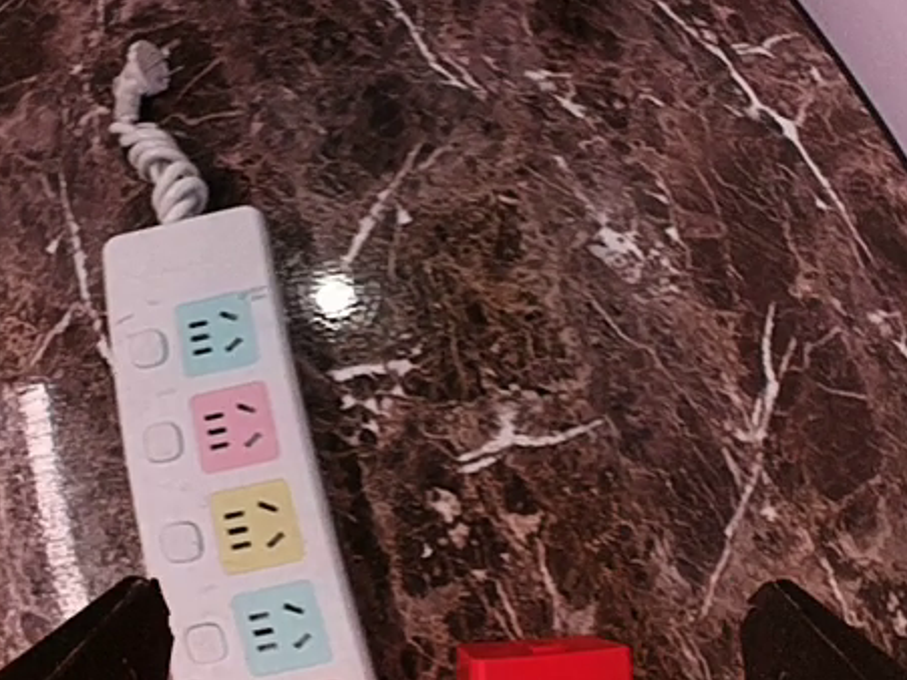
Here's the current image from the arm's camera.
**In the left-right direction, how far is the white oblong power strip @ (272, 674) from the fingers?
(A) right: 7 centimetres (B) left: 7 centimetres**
(B) left: 7 centimetres

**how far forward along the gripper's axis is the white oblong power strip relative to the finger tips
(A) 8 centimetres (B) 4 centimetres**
(A) 8 centimetres

